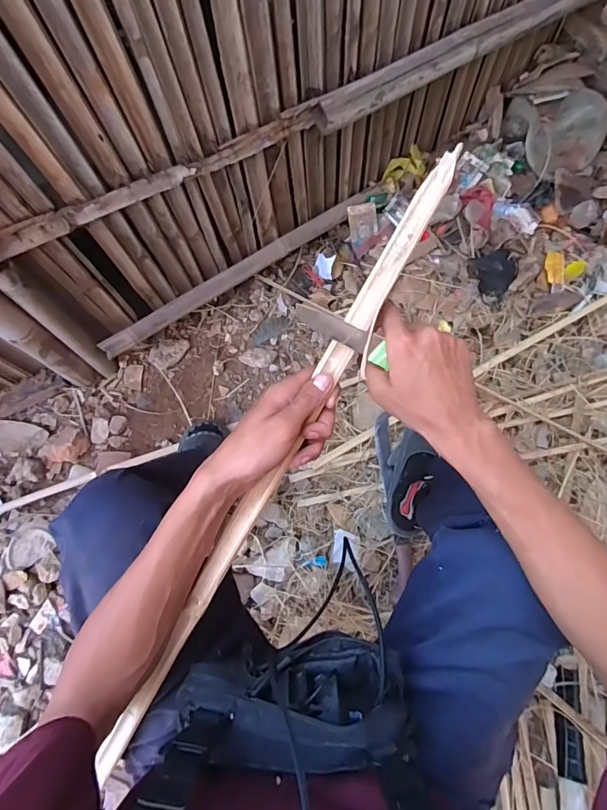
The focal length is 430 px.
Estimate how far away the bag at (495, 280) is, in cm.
104.3
